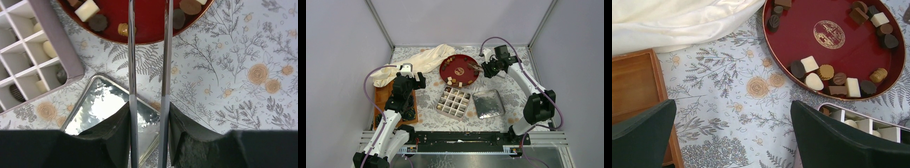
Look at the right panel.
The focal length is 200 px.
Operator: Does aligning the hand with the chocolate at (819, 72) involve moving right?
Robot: Yes
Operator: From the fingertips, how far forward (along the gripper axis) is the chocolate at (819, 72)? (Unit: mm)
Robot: 166
